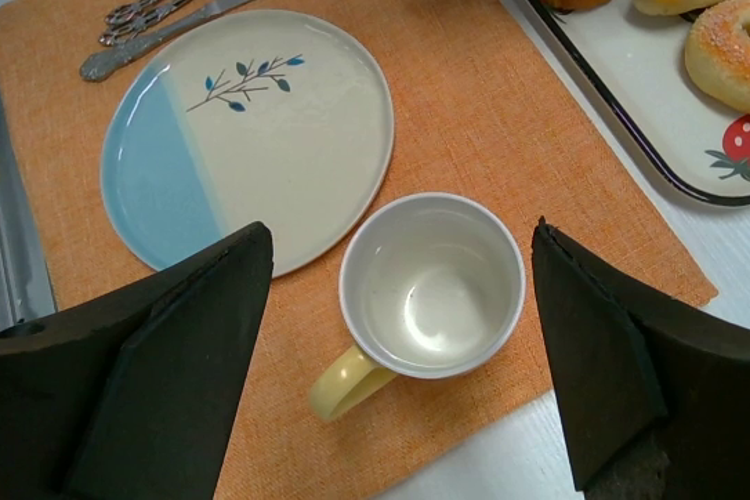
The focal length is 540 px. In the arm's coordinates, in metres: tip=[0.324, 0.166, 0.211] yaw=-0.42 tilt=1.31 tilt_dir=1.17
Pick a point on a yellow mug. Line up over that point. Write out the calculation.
Yellow mug: at (431, 282)
Spot straight below the gripper: (438, 330)
Offset right in the picture: about -0.003 m
Offset up in the picture: about 0.027 m
Picture right, in the arm's axes = (cos(yaw), sin(yaw)) = (cos(-0.42), sin(-0.42)) = (0.913, -0.408)
Picture up, in the arm's axes = (-sin(yaw), cos(yaw)) = (0.408, 0.913)
Move = offset right * picture right + offset up * picture up = -0.003 * (0.913, -0.408) + 0.027 * (0.408, 0.913) = (0.008, 0.026) m
New position = tip + move = (0.324, 0.166) + (0.008, 0.026) = (0.332, 0.192) m
Length of the move = sqrt(0.008^2 + 0.026^2) = 0.027 m
Already lined up (within 0.02 m)? 0.027 >= 0.02, so no
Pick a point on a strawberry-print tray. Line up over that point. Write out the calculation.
Strawberry-print tray: at (723, 155)
Spot straight below the gripper: (438, 330)
Offset right in the picture: about 0.181 m
Offset up in the picture: about 0.107 m
Picture right, in the arm's axes = (cos(yaw), sin(yaw)) = (cos(-0.42), sin(-0.42)) = (0.913, -0.408)
Picture up, in the arm's axes = (-sin(yaw), cos(yaw)) = (0.408, 0.913)
Move = offset right * picture right + offset up * picture up = 0.181 * (0.913, -0.408) + 0.107 * (0.408, 0.913) = (0.209, 0.024) m
New position = tip + move = (0.324, 0.166) + (0.209, 0.024) = (0.533, 0.190) m
Length of the move = sqrt(0.209^2 + 0.024^2) = 0.210 m
Already lined up (within 0.02 m)? 0.210 >= 0.02, so no
